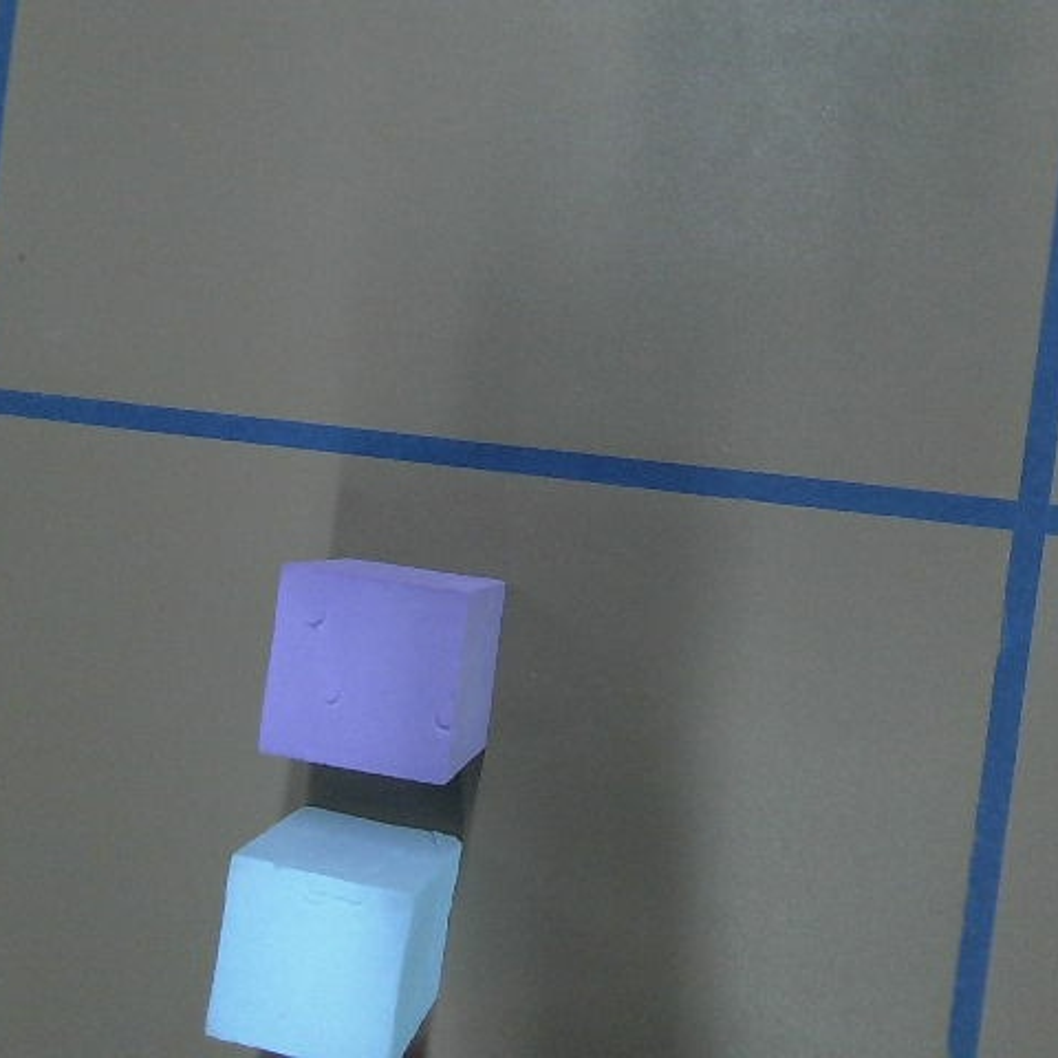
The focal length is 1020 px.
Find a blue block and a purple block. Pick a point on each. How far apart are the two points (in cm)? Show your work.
Blue block: pixel (327, 933), depth ≈ 31.3 cm
Purple block: pixel (382, 668), depth ≈ 31.4 cm
Gap in the image plane ≈ 8.3 cm
Depth gap = 31.4 - 31.3 = 0.1 cm
Distance = sqrt(gap in the image plane^2 + depth gap^2) = sqrt(8.3^2 + 0.1^2) = 8.3 cm
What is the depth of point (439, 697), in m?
0.31
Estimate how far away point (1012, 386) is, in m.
0.34
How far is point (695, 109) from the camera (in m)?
0.36
